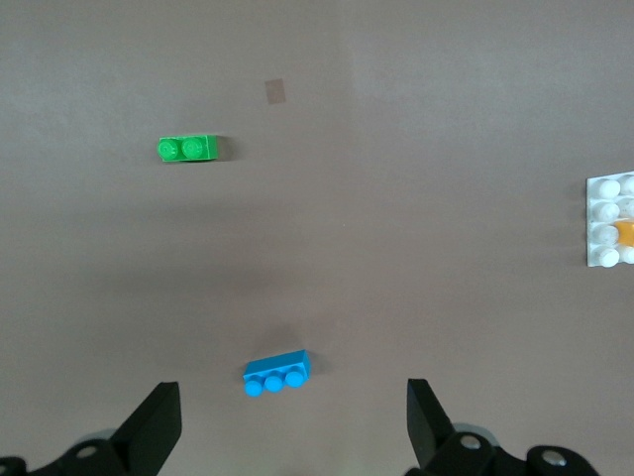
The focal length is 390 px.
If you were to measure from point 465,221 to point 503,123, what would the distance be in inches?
5.44

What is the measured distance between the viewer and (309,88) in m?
0.502

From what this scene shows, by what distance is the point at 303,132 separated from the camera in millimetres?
516

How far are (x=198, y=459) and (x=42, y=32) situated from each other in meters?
0.686

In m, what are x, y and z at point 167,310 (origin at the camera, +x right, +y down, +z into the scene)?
(-0.234, 0.106, 0.590)

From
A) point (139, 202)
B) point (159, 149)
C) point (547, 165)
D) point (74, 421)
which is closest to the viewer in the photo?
point (159, 149)

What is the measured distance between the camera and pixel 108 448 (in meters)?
0.108

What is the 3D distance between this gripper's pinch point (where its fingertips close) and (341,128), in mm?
411

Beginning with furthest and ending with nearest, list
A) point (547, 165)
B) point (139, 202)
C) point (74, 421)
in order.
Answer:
point (74, 421) > point (139, 202) > point (547, 165)

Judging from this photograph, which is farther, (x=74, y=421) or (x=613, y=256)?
(x=74, y=421)

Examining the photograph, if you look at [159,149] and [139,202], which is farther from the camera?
[139,202]

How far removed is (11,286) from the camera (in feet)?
1.929

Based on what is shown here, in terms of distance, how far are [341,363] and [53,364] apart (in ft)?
1.536

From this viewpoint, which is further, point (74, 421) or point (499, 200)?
point (74, 421)

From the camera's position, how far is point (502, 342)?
0.583m

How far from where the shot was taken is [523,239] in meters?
0.542

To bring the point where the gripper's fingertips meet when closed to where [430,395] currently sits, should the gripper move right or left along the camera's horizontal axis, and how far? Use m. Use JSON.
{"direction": "right", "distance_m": 0.051}

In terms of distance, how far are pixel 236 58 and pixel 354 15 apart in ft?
0.522

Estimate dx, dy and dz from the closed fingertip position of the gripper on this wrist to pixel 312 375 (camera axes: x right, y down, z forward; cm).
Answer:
(-0.2, 14.9, 44.5)

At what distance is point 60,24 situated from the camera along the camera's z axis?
0.492 m

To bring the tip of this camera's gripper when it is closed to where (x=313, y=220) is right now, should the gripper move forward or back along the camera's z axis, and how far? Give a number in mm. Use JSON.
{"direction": "forward", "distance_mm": 382}

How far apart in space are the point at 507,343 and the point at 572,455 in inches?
21.49

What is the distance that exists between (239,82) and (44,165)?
304 mm

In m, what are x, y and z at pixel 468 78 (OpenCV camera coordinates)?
(0.191, -0.211, 0.492)

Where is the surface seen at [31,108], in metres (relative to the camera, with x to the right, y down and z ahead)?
(-0.395, -0.182, 0.520)

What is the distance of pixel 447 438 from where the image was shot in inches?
4.47

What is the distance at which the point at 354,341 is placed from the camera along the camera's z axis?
1.942ft
